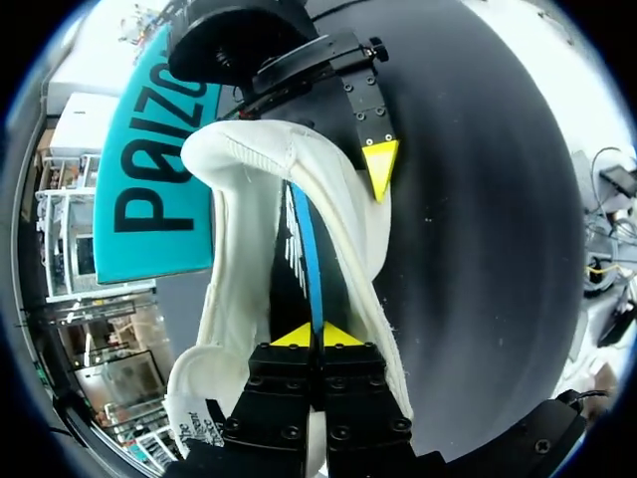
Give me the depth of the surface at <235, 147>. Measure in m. 0.071 m
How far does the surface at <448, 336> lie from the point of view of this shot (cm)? 12.6 cm
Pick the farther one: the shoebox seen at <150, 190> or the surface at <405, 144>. The shoebox seen at <150, 190>
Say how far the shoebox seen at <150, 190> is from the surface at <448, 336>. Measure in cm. 31.5 cm
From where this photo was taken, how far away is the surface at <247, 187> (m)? 0.114 m
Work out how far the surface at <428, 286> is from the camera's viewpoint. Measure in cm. 13.4 cm
